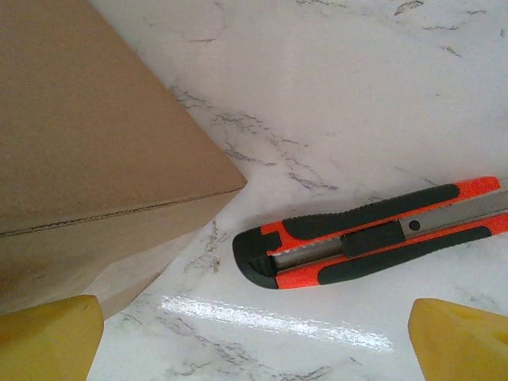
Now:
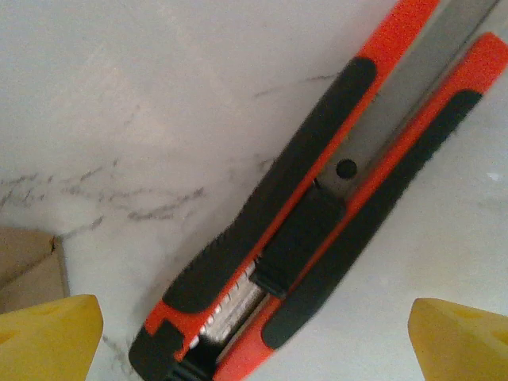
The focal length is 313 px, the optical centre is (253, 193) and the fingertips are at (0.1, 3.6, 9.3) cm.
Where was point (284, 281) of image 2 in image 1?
[356, 252]
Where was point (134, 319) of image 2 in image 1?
[240, 224]
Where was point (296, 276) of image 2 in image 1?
[361, 253]
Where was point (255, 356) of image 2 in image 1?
[306, 280]
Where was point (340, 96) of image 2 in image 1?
[432, 194]
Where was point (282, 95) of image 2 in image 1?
[406, 175]
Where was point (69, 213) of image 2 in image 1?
[260, 150]
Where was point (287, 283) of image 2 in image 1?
[356, 254]
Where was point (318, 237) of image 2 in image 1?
[384, 244]
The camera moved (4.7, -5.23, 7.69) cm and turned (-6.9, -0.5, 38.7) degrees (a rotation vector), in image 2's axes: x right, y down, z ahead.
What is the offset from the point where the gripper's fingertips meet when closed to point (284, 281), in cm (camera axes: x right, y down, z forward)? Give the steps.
Match in image 1: (356, 252)
Lens distortion: small
Without the rotation = (356, 252) rotated by (6.9, 0.5, -38.7) degrees = (361, 139)
Parallax in y = 139 - 281 = -142 px
Pixels from centre = 139 - 193 = -54 px
Depth = (focal length * move down - pixels from centre * move ahead) / parallax = (313 * (-5.23) - (-54) * 7.69) / (-142) = (-1636.99 - (-415.26)) / (-142) = -1221.73 / (-142) = 8.6 cm
Right of the camera = (x - centre x) * depth / focal length = (284 - 253) * 8.6 / 313 = 0.9 cm
Down from the camera = (y - centre y) * depth / focal length = (281 - 193) * 8.6 / 313 = 2.4 cm
Offset = (right, down, depth) - fingertips = (0.9, 2.4, 8.6) - (0.1, 3.6, 9.3) = (0.8, -1.2, -0.7) cm
Would the fingertips close on that exact spot? maybe
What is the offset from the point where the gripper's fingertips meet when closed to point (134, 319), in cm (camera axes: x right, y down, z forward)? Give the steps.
Match in image 1: (240, 224)
Lens distortion: small
Without the rotation = (240, 224) rotated by (6.9, 0.5, -38.7) degrees = (252, 189)
Parallax in y = 189 - 319 = -130 px
Pixels from centre = 189 - 193 = -4 px
Depth = (focal length * move down - pixels from centre * move ahead) / parallax = (313 * (-5.23) - (-4) * 7.69) / (-130) = (-1636.99 - (-30.76)) / (-130) = -1606.23 / (-130) = 12.4 cm
Right of the camera = (x - centre x) * depth / focal length = (134 - 253) * 12.4 / 313 = -4.7 cm
Down from the camera = (y - centre y) * depth / focal length = (319 - 193) * 12.4 / 313 = 5.0 cm
Offset = (right, down, depth) - fingertips = (-4.7, 5.0, 12.4) - (0.1, 3.6, 9.3) = (-4.8, 1.4, 3.1) cm
Would the fingertips close on that exact spot? no
